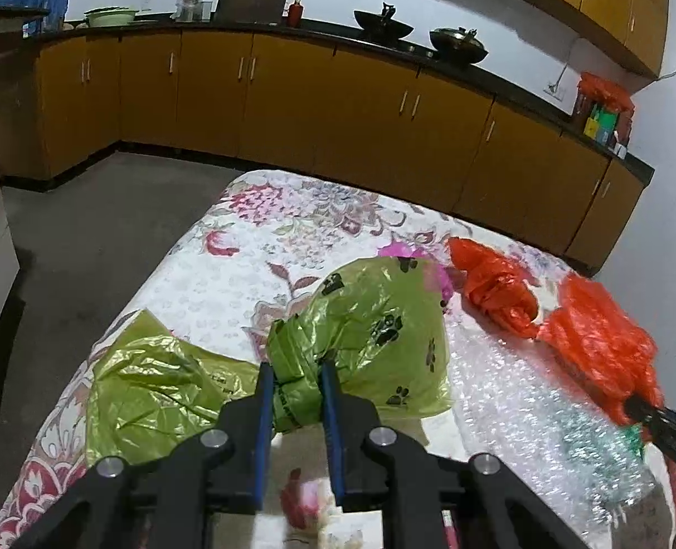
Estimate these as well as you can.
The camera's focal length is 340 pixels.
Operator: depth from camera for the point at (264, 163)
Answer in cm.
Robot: 164.7 cm
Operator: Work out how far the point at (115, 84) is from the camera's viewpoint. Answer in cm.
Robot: 132.1 cm
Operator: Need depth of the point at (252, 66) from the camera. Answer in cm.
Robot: 134.0 cm
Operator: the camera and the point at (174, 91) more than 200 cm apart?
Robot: Nope
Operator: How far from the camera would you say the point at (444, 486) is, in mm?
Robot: 65 mm
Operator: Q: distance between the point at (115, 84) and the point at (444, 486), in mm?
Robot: 2027 mm
